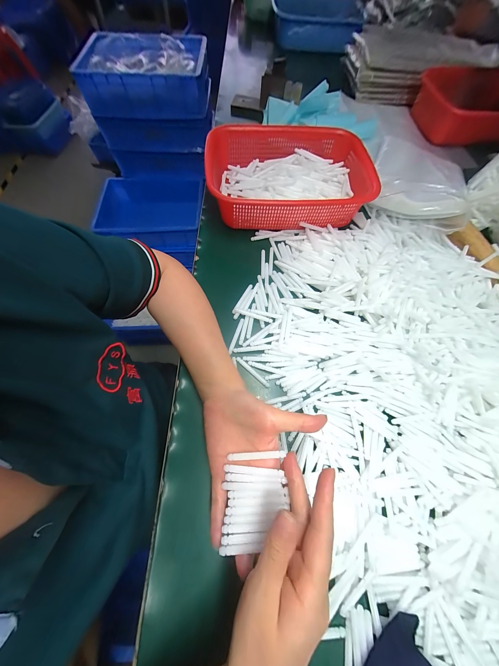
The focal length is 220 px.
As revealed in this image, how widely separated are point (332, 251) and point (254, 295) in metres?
0.16

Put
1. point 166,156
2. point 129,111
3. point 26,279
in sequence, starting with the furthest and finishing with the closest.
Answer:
1. point 166,156
2. point 129,111
3. point 26,279

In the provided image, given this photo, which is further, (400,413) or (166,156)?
(166,156)

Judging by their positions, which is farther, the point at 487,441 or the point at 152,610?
the point at 487,441

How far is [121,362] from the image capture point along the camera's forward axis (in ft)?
0.76

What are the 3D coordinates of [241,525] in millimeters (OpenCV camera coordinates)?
(-7, 173, 200)

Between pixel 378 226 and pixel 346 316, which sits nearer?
pixel 346 316

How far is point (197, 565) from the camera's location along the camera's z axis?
0.23m

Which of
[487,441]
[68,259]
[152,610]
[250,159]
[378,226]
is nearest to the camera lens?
[68,259]

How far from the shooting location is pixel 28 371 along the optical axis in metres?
0.16

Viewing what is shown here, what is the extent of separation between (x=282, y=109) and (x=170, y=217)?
2.236 feet

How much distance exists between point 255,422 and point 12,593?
0.17 m

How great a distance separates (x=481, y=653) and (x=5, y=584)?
0.39 m

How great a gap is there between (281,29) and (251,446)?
1130 millimetres

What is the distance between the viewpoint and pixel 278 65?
0.49 metres

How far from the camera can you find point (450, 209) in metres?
0.38

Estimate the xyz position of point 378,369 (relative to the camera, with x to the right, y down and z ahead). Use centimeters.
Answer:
(17.6, 5.0, 30.2)

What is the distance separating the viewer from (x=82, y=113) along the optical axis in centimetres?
118.7

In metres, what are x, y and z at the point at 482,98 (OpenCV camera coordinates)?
(0.586, -0.587, 0.556)

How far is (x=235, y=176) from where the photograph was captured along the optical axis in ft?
1.39

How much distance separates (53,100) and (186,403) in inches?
88.14

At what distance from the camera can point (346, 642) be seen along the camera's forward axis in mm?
207

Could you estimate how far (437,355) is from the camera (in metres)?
0.31
